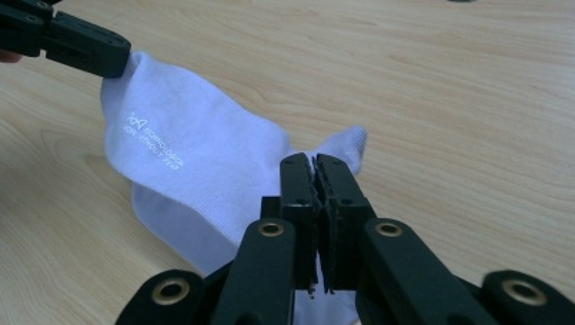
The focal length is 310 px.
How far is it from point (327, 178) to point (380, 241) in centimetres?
2.8

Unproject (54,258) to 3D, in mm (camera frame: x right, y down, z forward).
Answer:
(-148, 62, 195)

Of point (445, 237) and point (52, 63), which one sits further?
point (52, 63)

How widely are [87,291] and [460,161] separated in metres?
0.246

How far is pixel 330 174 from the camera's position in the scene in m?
0.091

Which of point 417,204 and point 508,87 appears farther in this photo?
point 508,87

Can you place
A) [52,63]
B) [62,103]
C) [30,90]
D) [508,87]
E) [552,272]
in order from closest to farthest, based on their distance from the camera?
[552,272], [508,87], [62,103], [30,90], [52,63]

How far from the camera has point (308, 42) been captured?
0.327 m

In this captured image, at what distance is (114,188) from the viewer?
0.742 ft

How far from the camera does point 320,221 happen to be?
87 mm

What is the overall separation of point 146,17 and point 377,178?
1.260ft

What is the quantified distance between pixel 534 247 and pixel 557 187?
0.048 m

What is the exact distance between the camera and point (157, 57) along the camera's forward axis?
0.341m

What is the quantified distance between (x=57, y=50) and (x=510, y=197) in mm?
275

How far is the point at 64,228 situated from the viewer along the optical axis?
20.9 cm

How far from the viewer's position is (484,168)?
0.204m

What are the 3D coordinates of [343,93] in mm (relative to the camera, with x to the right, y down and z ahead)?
(48, -60, 267)

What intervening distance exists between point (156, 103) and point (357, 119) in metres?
0.150

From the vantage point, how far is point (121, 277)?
182 mm

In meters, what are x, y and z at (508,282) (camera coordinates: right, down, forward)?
(0.039, 0.021, 0.055)

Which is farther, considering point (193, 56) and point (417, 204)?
point (193, 56)

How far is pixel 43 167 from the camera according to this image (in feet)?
0.819

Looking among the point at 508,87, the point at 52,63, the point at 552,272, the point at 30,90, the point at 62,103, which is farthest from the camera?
the point at 52,63
